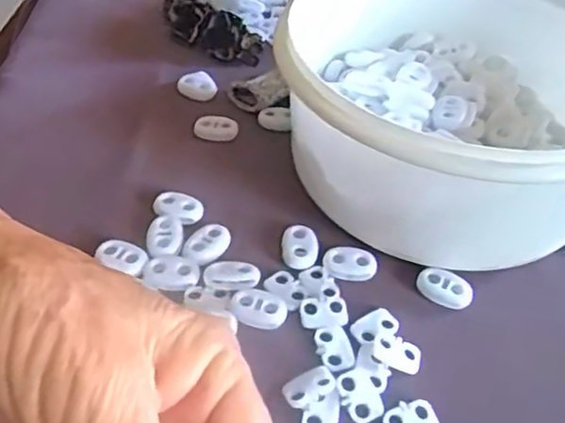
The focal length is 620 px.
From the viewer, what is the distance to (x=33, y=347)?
0.495ft

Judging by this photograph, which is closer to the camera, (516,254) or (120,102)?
(516,254)

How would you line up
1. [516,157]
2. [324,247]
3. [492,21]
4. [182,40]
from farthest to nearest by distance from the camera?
[182,40]
[492,21]
[324,247]
[516,157]

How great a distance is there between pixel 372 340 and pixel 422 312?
27 millimetres

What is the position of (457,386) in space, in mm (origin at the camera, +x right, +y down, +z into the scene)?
(65, 65, 232)

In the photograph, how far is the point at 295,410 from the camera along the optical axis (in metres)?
0.220

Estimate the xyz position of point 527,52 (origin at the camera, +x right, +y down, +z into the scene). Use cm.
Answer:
(12.8, -8.3, 31.9)

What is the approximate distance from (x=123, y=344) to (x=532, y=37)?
0.259 metres

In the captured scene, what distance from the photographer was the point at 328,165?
26.4cm

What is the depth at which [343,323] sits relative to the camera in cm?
24.7

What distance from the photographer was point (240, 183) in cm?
30.6

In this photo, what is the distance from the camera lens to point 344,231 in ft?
0.895

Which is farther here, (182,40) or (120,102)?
(182,40)

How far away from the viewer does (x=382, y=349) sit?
237 mm

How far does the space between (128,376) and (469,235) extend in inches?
5.92

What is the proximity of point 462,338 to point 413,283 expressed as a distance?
1.18 inches

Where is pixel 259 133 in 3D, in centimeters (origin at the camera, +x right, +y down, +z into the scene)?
(-1.2, -4.2, 33.0)

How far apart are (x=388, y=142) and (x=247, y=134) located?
0.128 m

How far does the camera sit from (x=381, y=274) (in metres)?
0.264

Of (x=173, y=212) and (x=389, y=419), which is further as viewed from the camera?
(x=173, y=212)

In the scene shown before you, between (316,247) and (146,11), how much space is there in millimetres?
233

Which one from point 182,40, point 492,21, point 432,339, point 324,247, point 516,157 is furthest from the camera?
point 182,40

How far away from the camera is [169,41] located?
0.389 meters
